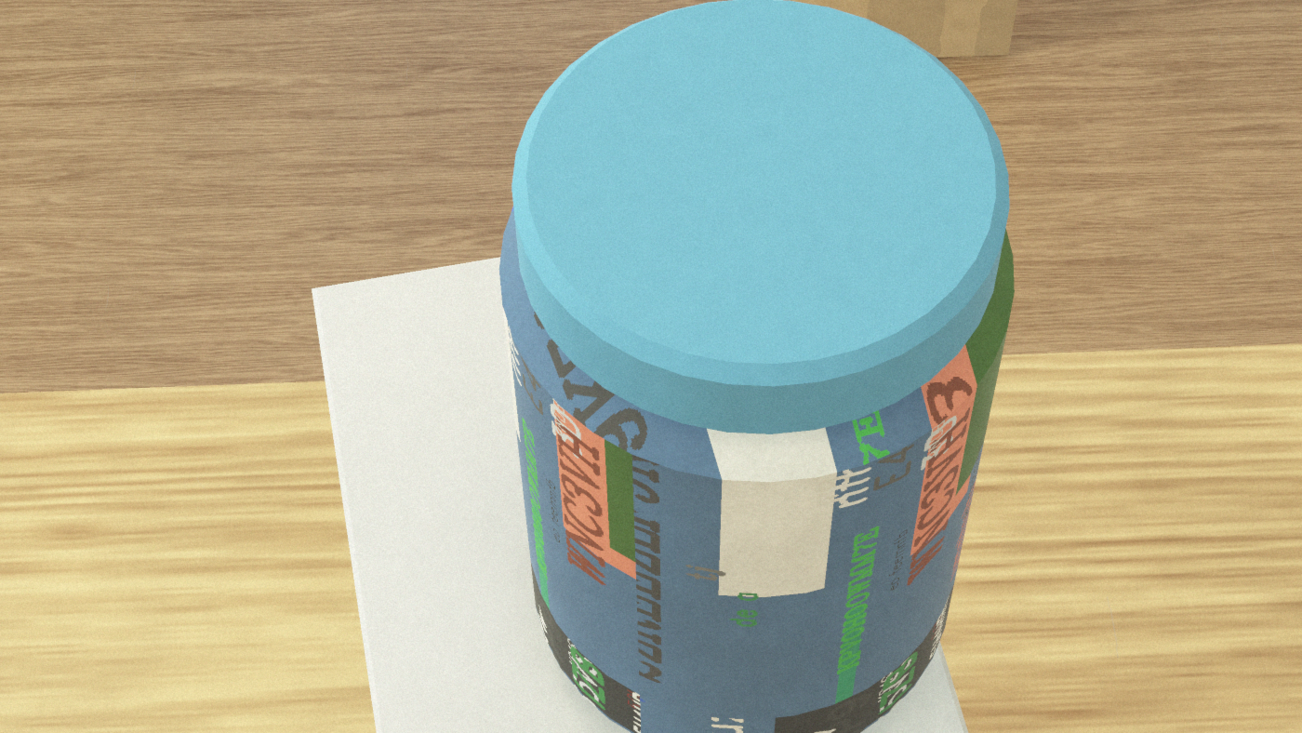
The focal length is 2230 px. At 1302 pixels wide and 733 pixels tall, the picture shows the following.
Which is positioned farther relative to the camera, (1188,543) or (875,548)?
(1188,543)

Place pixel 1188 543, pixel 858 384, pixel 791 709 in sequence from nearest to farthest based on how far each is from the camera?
1. pixel 858 384
2. pixel 791 709
3. pixel 1188 543

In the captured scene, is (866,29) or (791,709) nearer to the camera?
(866,29)

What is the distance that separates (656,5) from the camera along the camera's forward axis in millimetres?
1863

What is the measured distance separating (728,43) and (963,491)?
74mm

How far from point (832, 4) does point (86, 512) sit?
3.714 ft

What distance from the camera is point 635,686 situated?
0.349 meters

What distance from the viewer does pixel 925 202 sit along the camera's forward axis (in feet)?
0.952

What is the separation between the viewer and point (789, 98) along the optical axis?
0.986 ft

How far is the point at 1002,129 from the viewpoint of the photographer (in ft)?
5.848

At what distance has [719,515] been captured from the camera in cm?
29.8

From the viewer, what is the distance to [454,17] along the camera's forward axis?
185.8cm

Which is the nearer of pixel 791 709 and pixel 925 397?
pixel 925 397

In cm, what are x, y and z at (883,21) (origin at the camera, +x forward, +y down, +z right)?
(178.5, -27.6, 18.6)

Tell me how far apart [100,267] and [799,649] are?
1.458 m

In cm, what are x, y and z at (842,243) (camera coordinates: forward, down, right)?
(28.7, -1.6, 2.5)

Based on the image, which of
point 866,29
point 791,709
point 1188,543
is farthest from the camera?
point 1188,543

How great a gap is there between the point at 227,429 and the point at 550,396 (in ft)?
1.555

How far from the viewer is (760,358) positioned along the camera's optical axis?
27.7 cm

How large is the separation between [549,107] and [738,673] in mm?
92

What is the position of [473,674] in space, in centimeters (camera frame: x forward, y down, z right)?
(37.8, 5.2, -3.0)

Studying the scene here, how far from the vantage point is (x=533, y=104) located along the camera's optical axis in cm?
180.2

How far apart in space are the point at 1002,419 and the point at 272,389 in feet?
0.814
